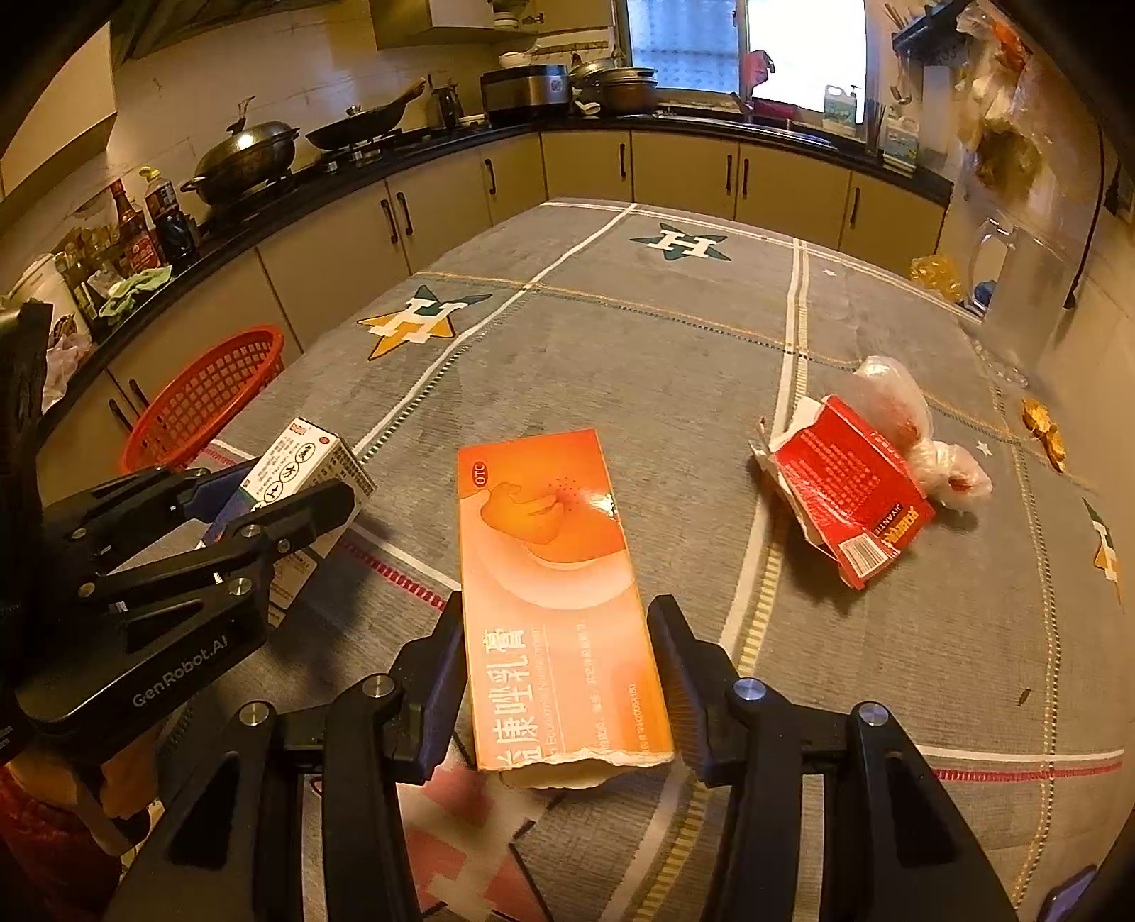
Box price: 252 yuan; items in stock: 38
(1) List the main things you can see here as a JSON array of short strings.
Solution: ["orange box", "torn red box", "white box", "knotted clear plastic bags", "red plastic basket", "black grippers", "table with a grey cloth", "pans", "sauce bottles", "clear jug", "cabinets", "window"]
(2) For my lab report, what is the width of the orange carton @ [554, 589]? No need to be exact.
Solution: roughly 5 centimetres
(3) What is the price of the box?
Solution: 252 yuan
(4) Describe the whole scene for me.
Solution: This is a kitchen with a large cloth-covered table in the middle and cabinets with a dark counter around it. Two black grippers are at work over the table, and some boxes and plastic bags are on or above it. Pans, bottles and other kitchen items sit on the counter, and there is a bright window at the back.
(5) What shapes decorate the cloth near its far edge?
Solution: It has star shapes with a white letter H across them.
